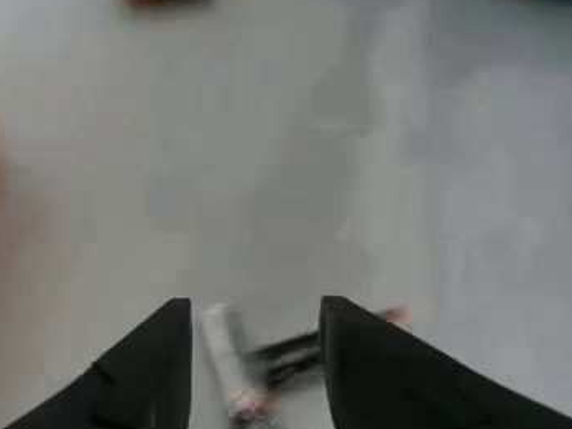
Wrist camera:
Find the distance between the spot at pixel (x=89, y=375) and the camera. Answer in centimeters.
6.7
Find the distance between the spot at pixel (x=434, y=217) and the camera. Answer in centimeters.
21.5
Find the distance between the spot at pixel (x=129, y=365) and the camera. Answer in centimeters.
7.1
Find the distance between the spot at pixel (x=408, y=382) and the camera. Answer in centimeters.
7.1
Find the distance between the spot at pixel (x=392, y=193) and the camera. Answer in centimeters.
21.9
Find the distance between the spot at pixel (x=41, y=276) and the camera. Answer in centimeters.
18.4
